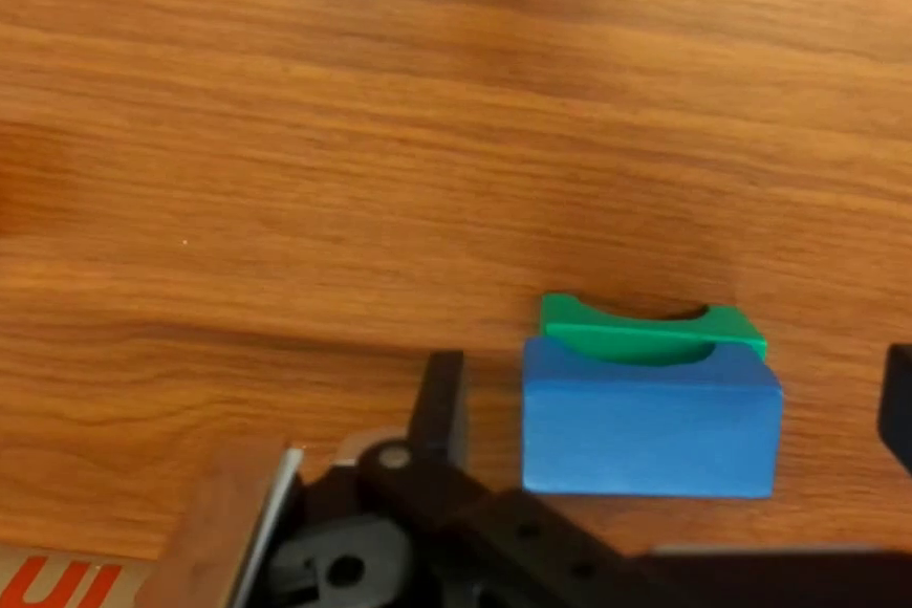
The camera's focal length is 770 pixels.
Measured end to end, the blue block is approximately 0.065 m.
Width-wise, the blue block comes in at 0.034 m.
